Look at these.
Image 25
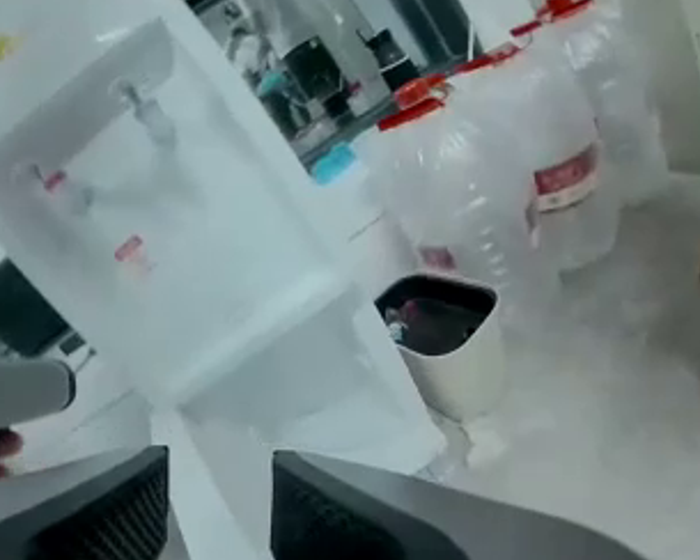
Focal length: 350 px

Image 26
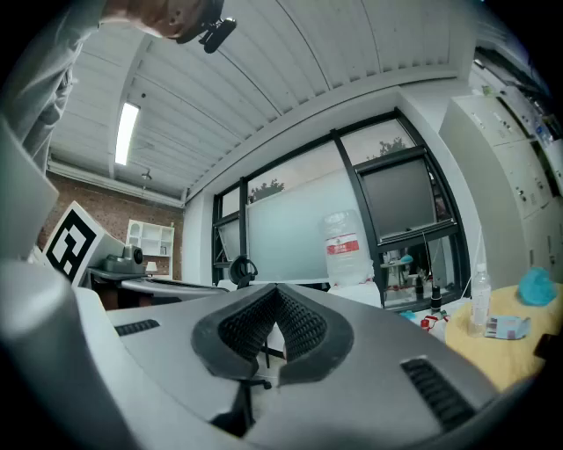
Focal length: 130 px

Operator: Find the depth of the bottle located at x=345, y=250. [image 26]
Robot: about 27.5 in
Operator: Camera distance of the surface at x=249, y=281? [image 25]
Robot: about 14.9 in
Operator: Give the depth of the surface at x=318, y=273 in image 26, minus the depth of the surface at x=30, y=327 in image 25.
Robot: 22.1 in
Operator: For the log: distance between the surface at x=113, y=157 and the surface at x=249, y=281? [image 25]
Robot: about 7.9 in
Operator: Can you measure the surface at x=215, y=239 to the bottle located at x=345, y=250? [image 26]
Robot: about 99.8 in
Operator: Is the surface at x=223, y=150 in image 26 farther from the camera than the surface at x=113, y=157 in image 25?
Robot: yep
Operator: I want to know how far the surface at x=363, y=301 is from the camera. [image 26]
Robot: about 22.0 in
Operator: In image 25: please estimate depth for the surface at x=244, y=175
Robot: about 13.6 in
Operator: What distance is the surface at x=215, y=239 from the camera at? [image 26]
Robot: about 101.5 in
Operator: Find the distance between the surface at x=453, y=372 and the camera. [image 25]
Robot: about 22.0 in
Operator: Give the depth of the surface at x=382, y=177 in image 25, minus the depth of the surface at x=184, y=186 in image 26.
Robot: -83.0 in
